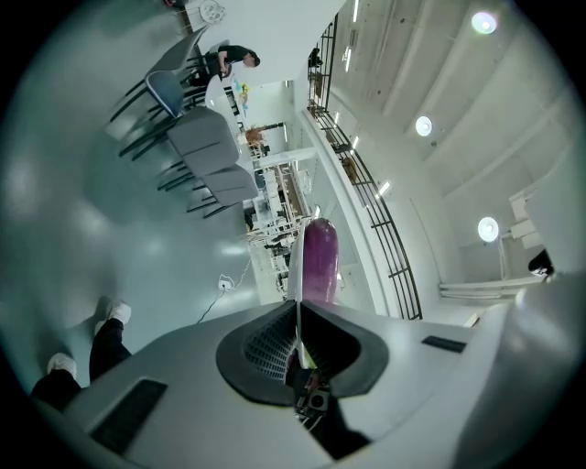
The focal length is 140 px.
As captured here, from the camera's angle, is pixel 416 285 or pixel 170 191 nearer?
pixel 170 191

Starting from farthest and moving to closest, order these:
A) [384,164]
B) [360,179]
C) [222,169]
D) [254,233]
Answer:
[384,164], [360,179], [254,233], [222,169]

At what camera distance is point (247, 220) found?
3.426m

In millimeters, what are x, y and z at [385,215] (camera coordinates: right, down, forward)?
(2573, -505, 3545)

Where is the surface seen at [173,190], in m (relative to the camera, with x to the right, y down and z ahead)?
(-1.203, -0.430, 1.083)

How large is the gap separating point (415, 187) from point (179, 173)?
236.82 inches

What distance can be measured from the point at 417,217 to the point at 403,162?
2.058m

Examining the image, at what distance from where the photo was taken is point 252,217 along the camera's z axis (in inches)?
145.11

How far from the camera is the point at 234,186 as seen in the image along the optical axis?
1062mm

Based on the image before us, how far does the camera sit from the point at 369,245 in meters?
3.002

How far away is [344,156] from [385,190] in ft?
8.275

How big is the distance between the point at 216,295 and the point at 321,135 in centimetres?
508.6

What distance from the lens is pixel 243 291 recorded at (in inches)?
88.50

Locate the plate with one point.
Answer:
[296,270]

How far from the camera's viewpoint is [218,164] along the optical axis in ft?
2.655

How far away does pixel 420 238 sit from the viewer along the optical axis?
336.1cm

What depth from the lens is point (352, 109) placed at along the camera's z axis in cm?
505.2

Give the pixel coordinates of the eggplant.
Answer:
(319,260)

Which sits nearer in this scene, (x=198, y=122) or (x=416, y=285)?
(x=198, y=122)
